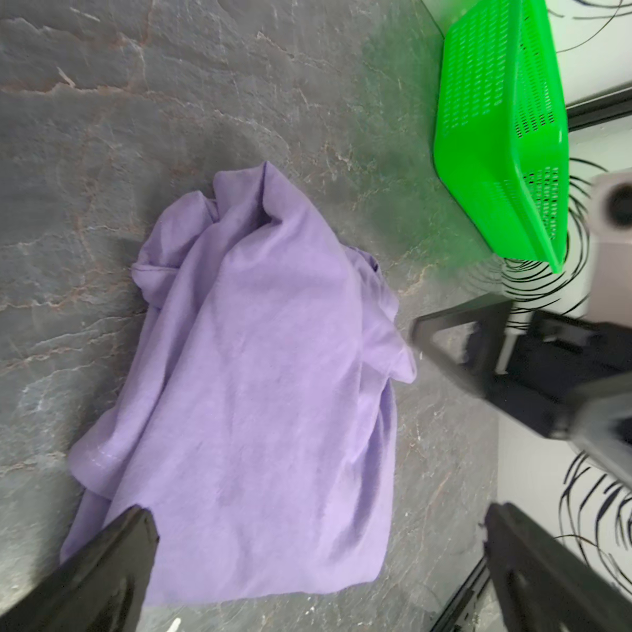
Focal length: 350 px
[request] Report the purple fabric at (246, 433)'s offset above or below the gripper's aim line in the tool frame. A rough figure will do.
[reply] It's 4 cm down in the gripper's frame.
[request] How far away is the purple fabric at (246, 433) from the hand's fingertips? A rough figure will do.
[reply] Close to 9 cm.
